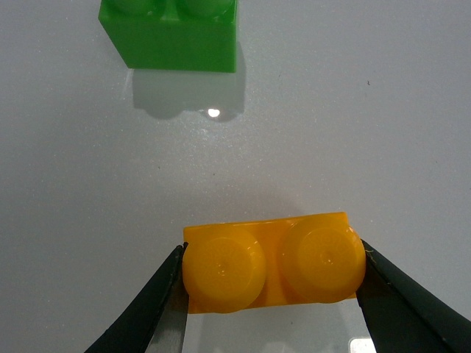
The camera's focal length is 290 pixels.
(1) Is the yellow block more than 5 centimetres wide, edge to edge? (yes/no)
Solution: no
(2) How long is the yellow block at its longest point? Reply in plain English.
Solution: 5.5 centimetres, roughly.
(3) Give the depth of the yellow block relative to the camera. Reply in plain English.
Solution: 8.9 centimetres from the camera.
